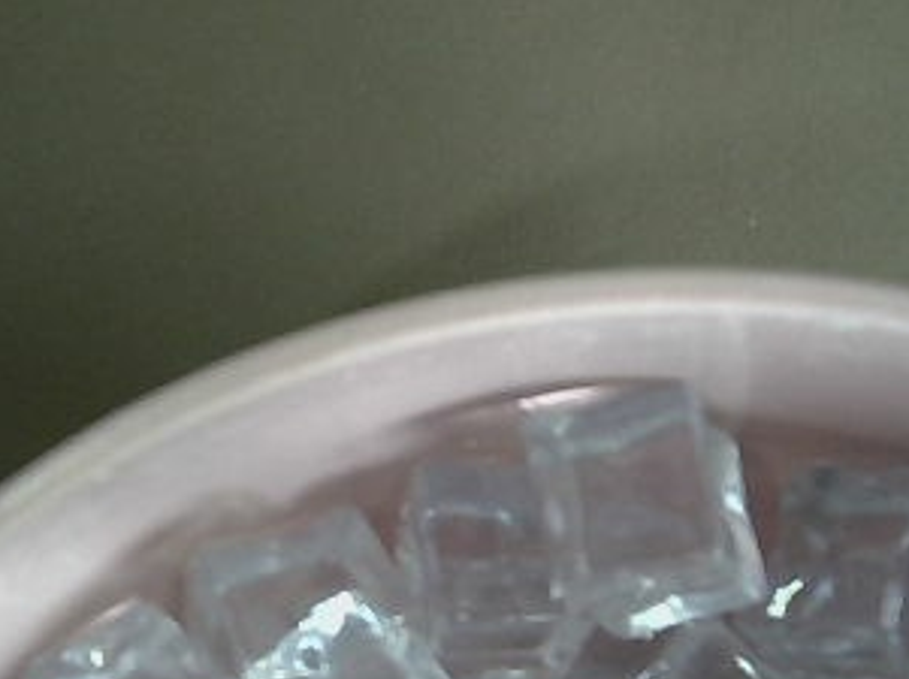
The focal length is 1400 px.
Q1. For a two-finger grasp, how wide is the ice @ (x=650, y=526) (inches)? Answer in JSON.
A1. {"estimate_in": 0.9}

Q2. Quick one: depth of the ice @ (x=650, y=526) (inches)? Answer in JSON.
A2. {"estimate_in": 6.2}

